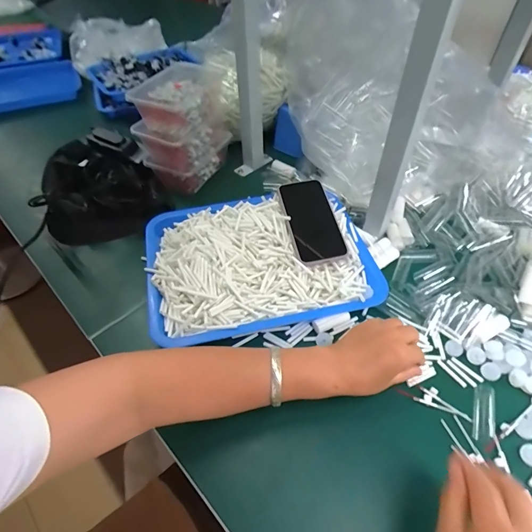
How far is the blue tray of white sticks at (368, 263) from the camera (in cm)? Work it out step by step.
Opposite edges: (147, 324), (382, 274)
Physical span ≈ 35.8 cm
Apparent span = sqrt((382 - 147)^2 + (324 - 274)^2) = 240 px
Focal length ≈ 350 px
Depth = focal length * physical span / apparent span = 350 * 35.8 / 240 = 52.2 cm
